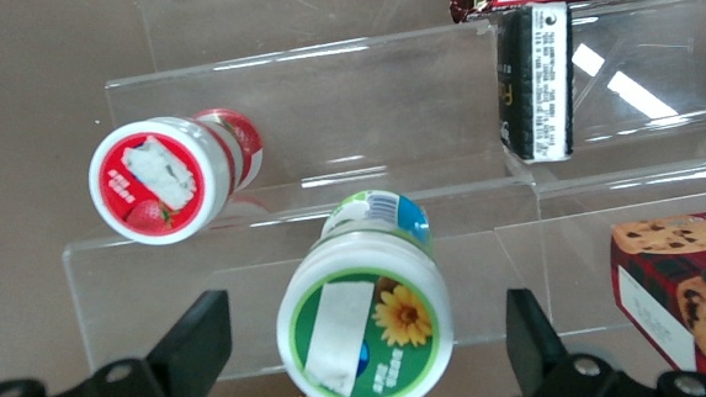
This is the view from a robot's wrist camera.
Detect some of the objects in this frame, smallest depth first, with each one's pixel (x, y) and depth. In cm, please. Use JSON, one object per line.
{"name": "white red-lidded bottle", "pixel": [158, 180], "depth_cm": 19.9}
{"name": "black small box", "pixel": [535, 56], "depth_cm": 22.1}

